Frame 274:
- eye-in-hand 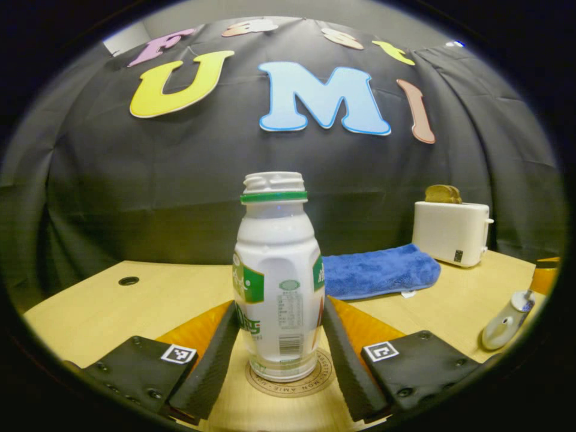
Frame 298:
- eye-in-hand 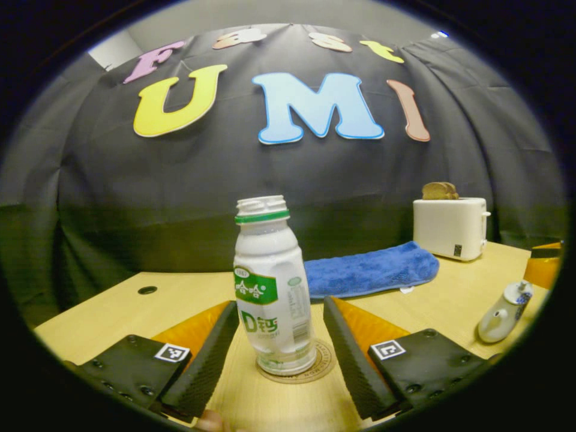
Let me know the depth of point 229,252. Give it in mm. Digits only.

487

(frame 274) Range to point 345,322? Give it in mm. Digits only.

96

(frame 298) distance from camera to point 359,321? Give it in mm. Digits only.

99

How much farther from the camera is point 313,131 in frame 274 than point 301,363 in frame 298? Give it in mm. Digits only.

313

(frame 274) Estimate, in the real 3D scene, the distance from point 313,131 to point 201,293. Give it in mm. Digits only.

483

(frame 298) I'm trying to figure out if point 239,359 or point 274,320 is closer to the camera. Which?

point 274,320

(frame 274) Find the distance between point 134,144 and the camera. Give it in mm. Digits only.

389

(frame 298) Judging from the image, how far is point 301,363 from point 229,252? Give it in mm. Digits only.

406

